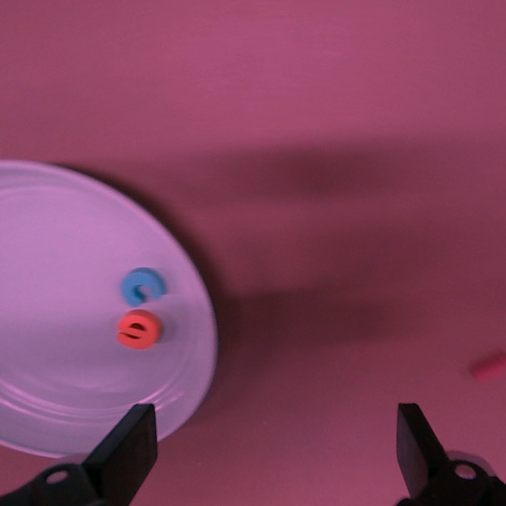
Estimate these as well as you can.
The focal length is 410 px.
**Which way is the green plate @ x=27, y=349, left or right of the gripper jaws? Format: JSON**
{"estimate": "left"}

